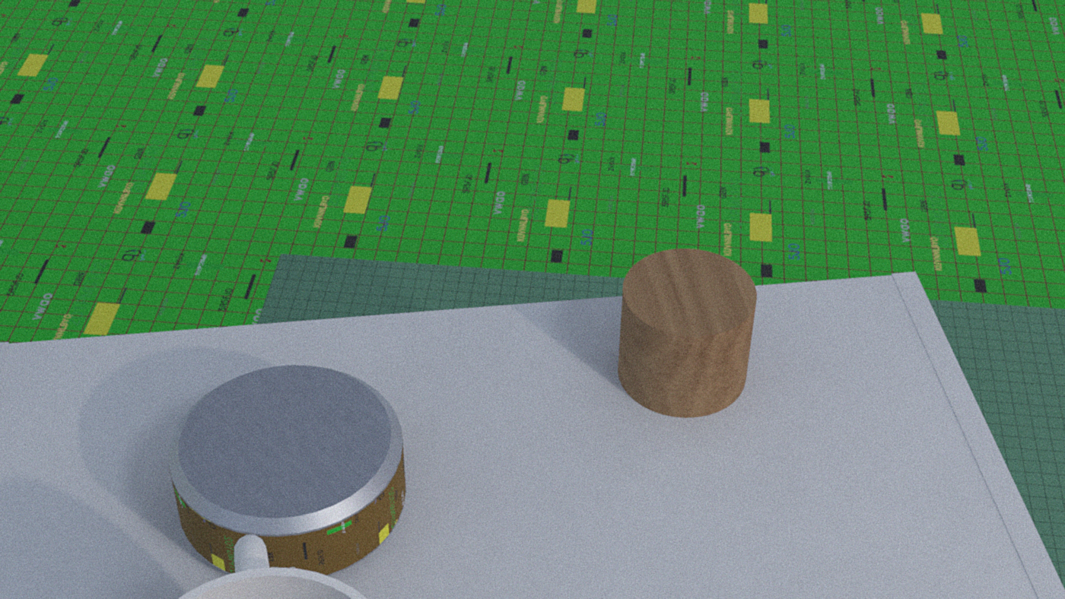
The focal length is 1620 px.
1. nearer the camera? the can at pixel <290, 469> or pixel <392, 133>
can at pixel <290, 469>
2. Where along the depth axis is the cylinder at pixel <685, 332>, counting from the camera, in cm? A rough figure will do. Leave out the unit.
62
3. Is it pixel <562, 516> or pixel <757, 278> that's farther from the camera?
pixel <757, 278>
4. Need the closer of pixel <237, 457> and pixel <57, 174> to the camera.
pixel <237, 457>
5. Pixel <1053, 445>: more than 300 cm from the lens or not? Write 1 for yes and 0 for no.
0
